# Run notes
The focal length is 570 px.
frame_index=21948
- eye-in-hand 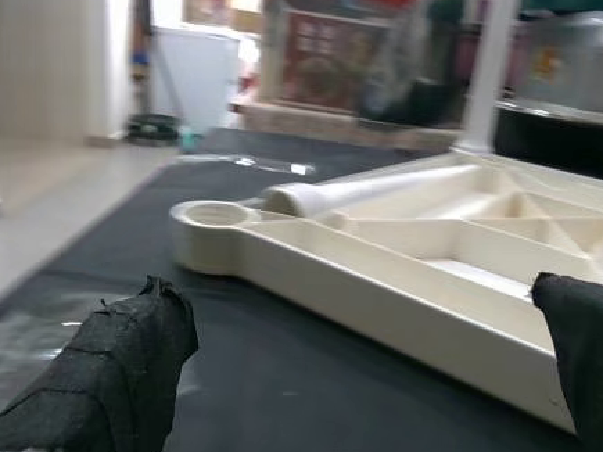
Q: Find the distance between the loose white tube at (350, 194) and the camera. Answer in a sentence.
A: The depth is 17.7 inches.
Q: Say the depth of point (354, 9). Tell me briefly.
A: Close to 45.3 inches.
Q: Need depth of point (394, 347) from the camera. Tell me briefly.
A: 12.0 inches from the camera.
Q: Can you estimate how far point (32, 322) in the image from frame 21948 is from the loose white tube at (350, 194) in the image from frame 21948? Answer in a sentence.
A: I'd say 9.7 inches.
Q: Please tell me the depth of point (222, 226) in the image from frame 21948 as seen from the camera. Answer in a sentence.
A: The depth is 14.4 inches.
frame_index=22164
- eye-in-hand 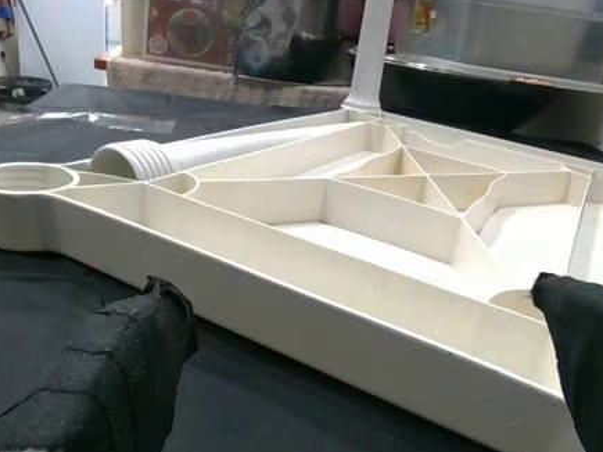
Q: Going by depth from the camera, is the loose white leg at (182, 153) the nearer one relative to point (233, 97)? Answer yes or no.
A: yes
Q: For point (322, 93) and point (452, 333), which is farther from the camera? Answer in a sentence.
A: My answer is point (322, 93).
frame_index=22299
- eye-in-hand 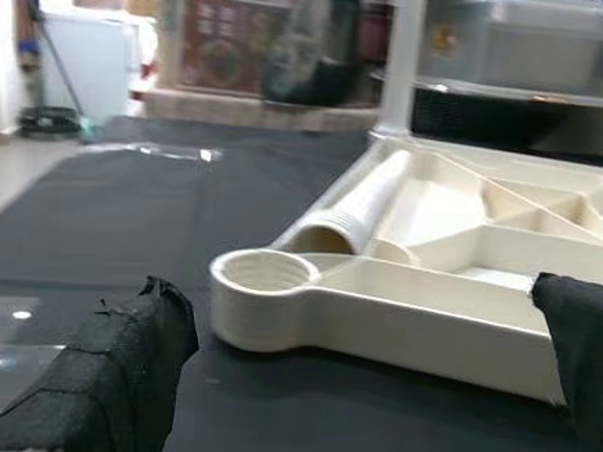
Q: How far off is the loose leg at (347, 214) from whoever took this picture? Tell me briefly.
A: 14.2 inches or so.
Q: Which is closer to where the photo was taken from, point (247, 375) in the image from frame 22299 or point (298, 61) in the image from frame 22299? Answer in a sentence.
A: Point (247, 375) in the image from frame 22299 is the nearer one.
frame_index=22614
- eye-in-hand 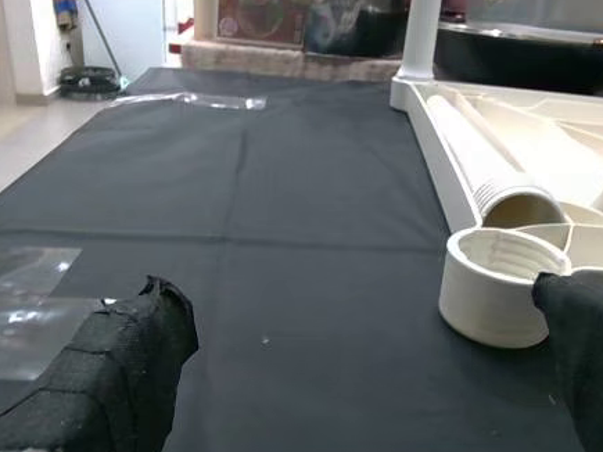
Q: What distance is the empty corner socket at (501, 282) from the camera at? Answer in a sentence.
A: It's 9.2 inches away.
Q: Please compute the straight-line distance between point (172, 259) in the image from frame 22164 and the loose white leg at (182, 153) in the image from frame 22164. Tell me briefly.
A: Straight line: 5.7 inches.
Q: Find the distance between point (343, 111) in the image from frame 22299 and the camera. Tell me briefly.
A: Roughly 47.8 inches.
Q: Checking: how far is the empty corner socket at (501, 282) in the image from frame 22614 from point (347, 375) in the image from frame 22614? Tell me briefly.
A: Around 3.0 inches.
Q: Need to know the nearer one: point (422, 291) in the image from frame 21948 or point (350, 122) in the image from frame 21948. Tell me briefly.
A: Closer: point (422, 291) in the image from frame 21948
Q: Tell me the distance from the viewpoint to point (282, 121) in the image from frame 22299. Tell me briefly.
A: Roughly 47.4 inches.
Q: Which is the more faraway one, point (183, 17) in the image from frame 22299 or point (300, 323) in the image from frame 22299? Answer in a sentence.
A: It would be point (183, 17) in the image from frame 22299.
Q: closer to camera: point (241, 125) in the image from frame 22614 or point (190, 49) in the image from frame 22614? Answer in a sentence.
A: The closer one is point (241, 125) in the image from frame 22614.
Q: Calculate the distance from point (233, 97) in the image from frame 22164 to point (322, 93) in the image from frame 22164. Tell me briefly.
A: Looks like 6.9 inches.
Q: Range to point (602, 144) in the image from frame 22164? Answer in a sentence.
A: Point (602, 144) in the image from frame 22164 sits about 34.2 inches away.
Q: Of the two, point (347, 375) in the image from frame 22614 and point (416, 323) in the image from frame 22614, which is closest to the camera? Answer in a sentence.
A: Point (347, 375) in the image from frame 22614 is nearer the lens.
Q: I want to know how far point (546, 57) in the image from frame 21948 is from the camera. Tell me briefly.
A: 36.1 inches.
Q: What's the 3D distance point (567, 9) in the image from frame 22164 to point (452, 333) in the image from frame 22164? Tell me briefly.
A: Close to 29.4 inches.
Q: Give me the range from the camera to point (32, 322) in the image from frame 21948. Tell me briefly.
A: Roughly 11.7 inches from the viewpoint.
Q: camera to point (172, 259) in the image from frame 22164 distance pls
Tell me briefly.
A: 9.8 inches.
